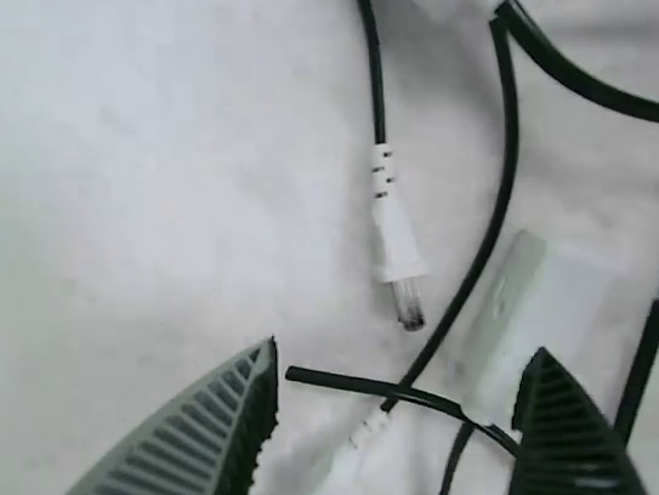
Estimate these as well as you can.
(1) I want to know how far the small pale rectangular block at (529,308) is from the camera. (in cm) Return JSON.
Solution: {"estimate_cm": 17}
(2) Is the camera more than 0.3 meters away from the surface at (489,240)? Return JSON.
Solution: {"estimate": false}
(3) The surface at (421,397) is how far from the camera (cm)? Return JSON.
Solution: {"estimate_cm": 17}
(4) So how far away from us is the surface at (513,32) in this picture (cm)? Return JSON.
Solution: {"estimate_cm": 14}
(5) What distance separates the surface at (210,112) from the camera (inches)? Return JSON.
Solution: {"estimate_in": 7}
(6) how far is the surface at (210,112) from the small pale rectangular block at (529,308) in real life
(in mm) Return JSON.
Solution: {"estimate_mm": 114}
